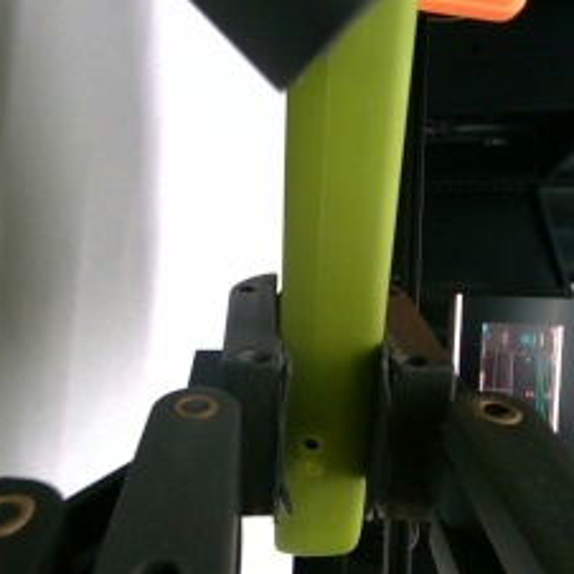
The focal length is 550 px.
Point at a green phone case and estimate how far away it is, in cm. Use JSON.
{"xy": [351, 92], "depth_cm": 7.0}
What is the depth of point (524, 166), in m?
1.291
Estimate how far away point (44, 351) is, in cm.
13.7
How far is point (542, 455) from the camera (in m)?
0.060
